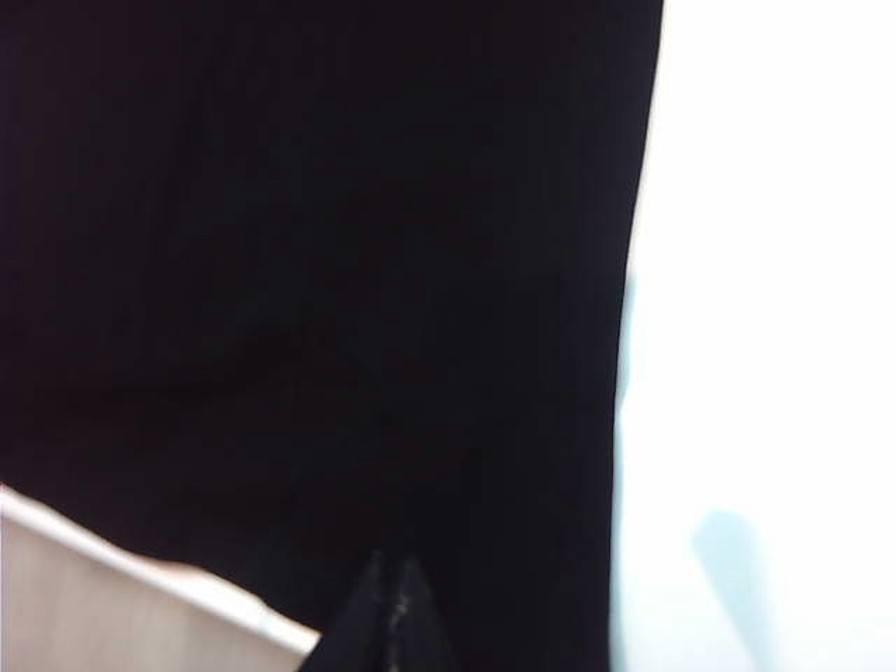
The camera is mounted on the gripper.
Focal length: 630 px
From the wrist camera, does the T-shirt at x=321, y=280 show up left or right of the gripper? Answer in a sentence.
=> For alignment with the T-shirt at x=321, y=280, the direction of travel is left.
How far must you still advance to be level with the T-shirt at x=321, y=280 (inches)? Answer in a sentence.
=> The gripper's remaining advance to be level with the T-shirt at x=321, y=280 is 5.3 inches.
